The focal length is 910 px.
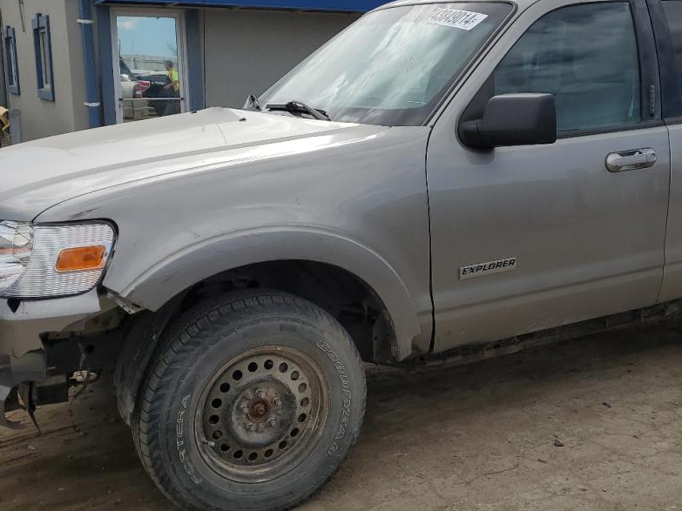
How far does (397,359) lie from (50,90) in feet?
40.9

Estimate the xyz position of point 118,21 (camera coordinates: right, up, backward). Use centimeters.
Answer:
(-310, 328, -1311)

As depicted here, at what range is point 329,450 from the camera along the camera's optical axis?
3570 millimetres

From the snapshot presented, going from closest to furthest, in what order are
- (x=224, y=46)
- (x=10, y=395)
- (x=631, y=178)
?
(x=10, y=395) → (x=631, y=178) → (x=224, y=46)

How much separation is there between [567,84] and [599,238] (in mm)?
703

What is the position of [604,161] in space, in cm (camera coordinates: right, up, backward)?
(116, 42, -395)

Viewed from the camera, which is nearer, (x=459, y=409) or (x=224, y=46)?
(x=459, y=409)

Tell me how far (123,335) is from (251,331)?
520 mm

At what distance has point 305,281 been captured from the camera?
3743mm

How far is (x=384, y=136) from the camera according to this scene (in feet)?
11.9

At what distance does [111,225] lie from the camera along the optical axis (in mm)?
3162

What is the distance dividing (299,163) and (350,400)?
3.10ft

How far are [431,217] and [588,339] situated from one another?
232cm

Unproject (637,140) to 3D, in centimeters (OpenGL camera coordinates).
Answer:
(135, 52, -405)

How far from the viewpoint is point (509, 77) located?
3833 mm

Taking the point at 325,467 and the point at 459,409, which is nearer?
the point at 325,467

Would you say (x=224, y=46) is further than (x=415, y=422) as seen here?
Yes

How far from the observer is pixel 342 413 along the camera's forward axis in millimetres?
3573

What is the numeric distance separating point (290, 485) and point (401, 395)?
1358 mm

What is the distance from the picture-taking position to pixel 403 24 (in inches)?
172

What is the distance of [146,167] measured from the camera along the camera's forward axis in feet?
11.2

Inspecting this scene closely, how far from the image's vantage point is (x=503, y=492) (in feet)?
11.8

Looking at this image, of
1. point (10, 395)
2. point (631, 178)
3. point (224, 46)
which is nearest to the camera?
point (10, 395)
